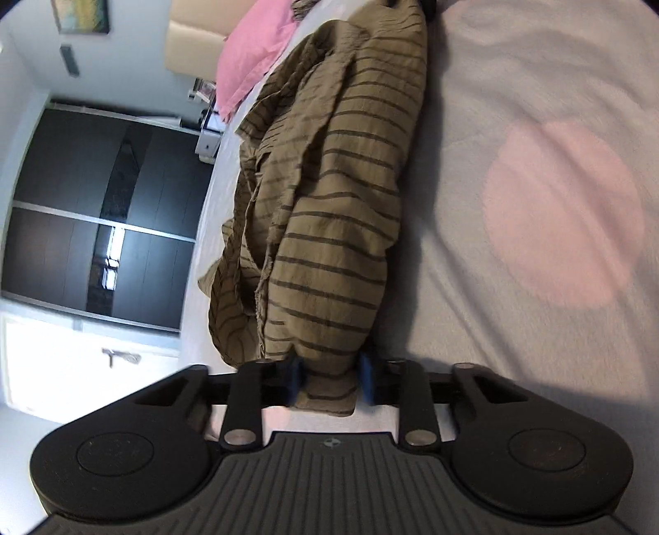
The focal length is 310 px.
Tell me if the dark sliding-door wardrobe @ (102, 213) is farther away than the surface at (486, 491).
Yes.

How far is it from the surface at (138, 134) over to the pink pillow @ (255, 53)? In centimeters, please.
175.7 centimeters.

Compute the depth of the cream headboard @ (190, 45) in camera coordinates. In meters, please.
1.164 meters.

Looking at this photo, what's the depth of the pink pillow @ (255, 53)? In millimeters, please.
762 millimeters.

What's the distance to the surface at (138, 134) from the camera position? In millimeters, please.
1885 millimeters.

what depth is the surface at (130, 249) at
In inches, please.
75.5 inches.

